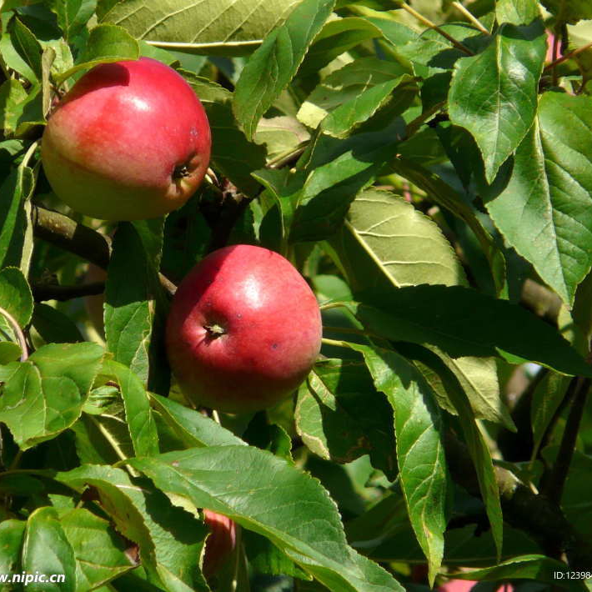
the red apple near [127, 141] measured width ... 6 cm
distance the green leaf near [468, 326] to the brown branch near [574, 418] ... 15 cm
